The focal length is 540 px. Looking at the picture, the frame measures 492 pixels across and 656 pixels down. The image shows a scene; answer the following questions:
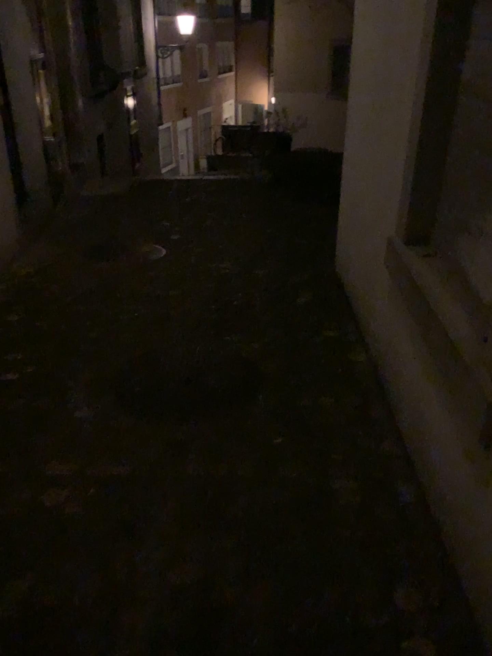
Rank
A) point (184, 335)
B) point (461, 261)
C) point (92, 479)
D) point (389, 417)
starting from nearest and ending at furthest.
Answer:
point (461, 261) → point (92, 479) → point (389, 417) → point (184, 335)

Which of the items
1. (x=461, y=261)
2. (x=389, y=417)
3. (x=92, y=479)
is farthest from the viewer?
(x=389, y=417)

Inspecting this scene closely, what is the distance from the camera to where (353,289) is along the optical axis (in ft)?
10.4

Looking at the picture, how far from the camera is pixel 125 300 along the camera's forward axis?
353cm

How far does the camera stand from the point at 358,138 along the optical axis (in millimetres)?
3031

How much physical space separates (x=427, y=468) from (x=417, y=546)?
0.24 metres

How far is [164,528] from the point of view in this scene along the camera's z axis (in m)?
1.76

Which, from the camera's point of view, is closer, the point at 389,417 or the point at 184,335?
the point at 389,417

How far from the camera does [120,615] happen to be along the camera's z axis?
1461 mm

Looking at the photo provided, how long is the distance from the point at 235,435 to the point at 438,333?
961 millimetres

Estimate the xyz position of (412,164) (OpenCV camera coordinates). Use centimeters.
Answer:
(64, -60, 208)

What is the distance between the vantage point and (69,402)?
2.45 m

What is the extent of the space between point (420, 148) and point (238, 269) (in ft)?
7.43

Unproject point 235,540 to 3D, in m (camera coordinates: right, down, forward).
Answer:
(-0.03, 0.69, 1.70)

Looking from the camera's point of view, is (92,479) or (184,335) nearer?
(92,479)

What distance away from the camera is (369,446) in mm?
2148

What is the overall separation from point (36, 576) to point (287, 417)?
1.15 m

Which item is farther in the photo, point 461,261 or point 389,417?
point 389,417

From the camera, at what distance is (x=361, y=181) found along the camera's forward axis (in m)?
3.03

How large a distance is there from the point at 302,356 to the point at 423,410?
1066 mm

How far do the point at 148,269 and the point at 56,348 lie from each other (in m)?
1.40

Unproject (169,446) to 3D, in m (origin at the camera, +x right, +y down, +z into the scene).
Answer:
(-0.30, 0.50, 2.17)

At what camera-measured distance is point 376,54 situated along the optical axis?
2705 mm
